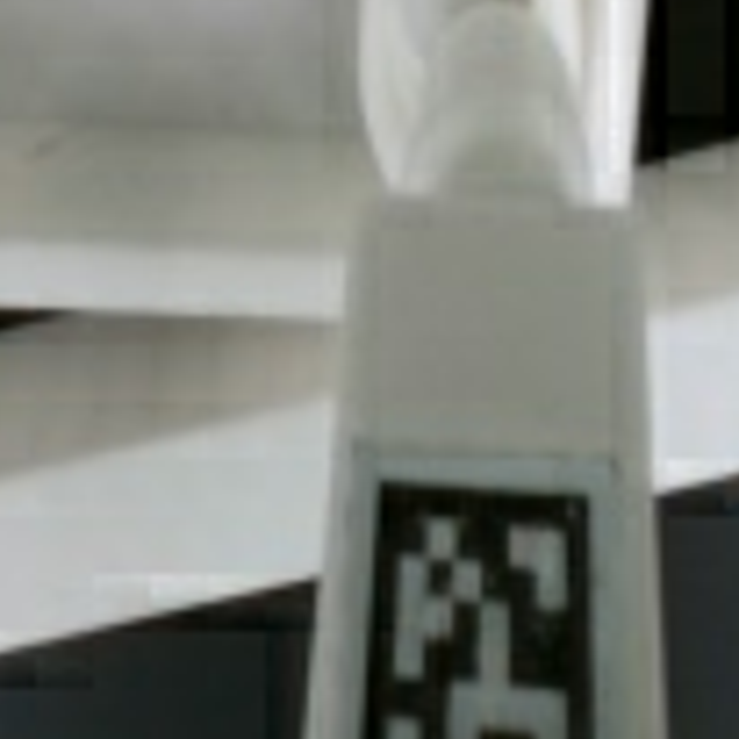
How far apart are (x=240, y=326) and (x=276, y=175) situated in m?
0.016

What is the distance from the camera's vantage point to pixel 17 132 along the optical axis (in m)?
0.204

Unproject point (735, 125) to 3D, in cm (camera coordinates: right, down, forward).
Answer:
(6.7, -2.5, 20.7)

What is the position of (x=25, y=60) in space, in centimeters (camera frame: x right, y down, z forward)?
(-6.0, -3.0, 20.2)

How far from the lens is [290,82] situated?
20.3 cm

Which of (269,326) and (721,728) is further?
(721,728)

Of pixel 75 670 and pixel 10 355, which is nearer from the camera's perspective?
pixel 10 355

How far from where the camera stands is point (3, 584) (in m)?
0.202

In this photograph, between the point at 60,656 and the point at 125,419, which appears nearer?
the point at 125,419

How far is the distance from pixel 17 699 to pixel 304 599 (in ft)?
0.213

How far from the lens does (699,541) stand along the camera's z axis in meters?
0.236

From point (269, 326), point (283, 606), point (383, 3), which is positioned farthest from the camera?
point (283, 606)

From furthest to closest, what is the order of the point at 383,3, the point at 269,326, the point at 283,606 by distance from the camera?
the point at 283,606, the point at 269,326, the point at 383,3

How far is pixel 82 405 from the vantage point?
19.9cm

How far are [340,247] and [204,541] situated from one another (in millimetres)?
39

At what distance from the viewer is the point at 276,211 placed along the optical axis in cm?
19.4

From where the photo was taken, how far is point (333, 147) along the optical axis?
0.205 metres

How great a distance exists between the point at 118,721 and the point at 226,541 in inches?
2.55

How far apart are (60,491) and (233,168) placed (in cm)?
4.4

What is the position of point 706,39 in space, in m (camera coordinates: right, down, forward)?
(0.060, -0.033, 0.203)

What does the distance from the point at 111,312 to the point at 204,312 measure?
0.077 feet

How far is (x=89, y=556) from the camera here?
7.91 inches

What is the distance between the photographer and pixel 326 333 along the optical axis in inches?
7.66
